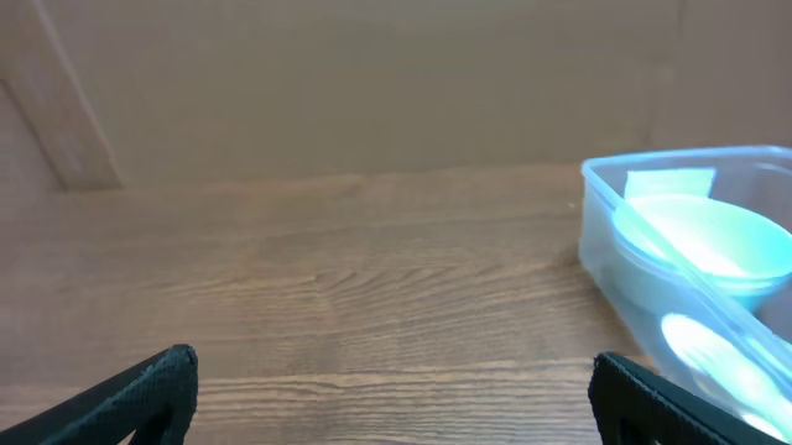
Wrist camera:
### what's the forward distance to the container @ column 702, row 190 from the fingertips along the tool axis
About 11 inches.

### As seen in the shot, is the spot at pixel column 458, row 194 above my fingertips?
Yes.

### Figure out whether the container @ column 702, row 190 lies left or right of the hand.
Right.

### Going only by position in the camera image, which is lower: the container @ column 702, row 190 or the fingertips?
The fingertips.

